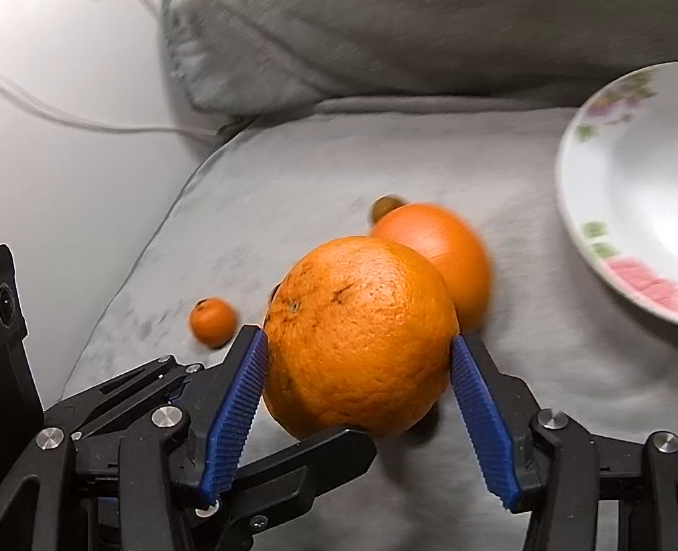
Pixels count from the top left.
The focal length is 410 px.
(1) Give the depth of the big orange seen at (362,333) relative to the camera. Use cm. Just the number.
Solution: 10.8
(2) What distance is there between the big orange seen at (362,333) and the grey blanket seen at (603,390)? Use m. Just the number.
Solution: 0.120
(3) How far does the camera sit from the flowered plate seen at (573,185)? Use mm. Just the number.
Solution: 179
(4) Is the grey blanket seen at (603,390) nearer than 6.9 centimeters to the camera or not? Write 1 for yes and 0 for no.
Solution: 0
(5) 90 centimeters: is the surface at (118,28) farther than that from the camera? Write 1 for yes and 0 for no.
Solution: 0
